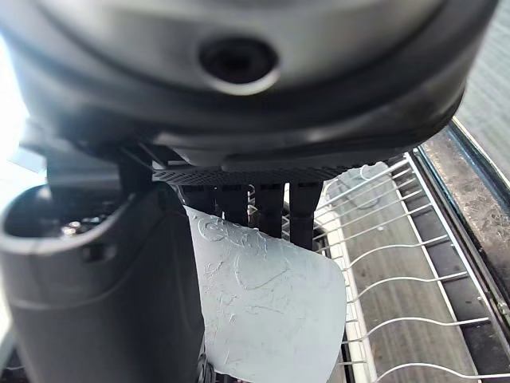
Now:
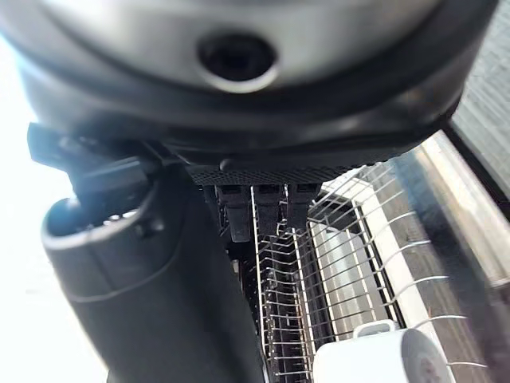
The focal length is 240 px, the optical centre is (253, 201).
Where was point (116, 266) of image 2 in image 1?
moved
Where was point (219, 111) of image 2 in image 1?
on the gripper
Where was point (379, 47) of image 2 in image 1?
on the gripper
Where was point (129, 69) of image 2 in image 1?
on the gripper
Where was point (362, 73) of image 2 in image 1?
on the gripper
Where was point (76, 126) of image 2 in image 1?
moved
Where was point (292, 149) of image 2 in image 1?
on the gripper
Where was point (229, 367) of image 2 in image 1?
out of view
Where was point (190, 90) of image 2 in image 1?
on the gripper
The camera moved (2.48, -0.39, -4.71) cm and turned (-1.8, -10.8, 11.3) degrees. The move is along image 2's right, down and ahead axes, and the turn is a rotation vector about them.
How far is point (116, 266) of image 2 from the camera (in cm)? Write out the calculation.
Match in image 1: it moved, so can't triangulate
Depth by eye: about 4.9 cm
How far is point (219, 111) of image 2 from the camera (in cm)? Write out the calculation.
Match in image 1: it moves with the camera, so can't triangulate
Depth by eye: about 5.0 cm
